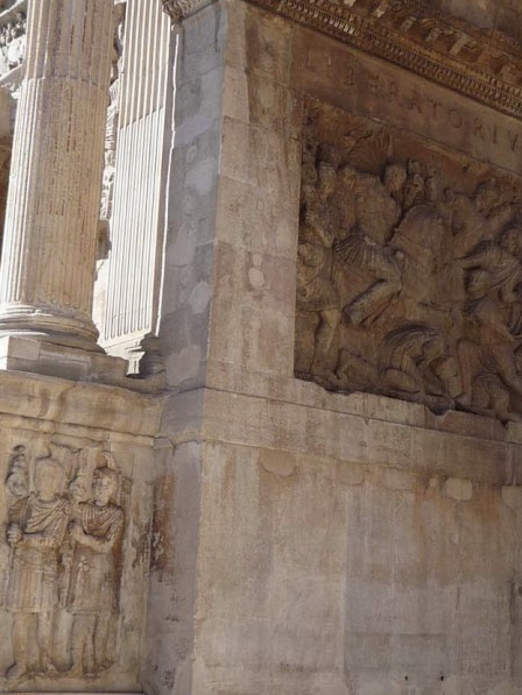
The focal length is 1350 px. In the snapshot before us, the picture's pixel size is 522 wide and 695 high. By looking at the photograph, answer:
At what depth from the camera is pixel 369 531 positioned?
11.3 m

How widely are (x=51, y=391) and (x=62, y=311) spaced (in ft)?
2.84

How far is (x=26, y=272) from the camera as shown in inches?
426

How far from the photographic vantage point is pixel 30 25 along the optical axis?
11.5m

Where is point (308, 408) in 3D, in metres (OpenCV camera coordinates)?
(0.39, 0.49, 11.01)

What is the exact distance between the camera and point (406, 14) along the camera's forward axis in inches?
477

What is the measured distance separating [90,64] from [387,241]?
3.11 metres

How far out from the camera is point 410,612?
1148cm

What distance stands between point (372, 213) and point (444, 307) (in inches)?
49.2

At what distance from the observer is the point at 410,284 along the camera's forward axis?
40.7ft

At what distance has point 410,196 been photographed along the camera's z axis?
1259 cm

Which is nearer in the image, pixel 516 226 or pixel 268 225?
pixel 268 225

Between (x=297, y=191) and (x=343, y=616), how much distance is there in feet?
11.7

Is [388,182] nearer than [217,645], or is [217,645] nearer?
[217,645]

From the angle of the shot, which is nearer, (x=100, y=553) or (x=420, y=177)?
(x=100, y=553)

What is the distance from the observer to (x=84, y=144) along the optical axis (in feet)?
36.8

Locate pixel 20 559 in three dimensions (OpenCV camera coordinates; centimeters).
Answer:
(-176, 155, 999)

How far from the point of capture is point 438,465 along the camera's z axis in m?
11.8

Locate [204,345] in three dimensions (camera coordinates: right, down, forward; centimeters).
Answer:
(-44, -2, 1051)

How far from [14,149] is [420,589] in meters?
5.08

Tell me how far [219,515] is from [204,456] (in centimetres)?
46
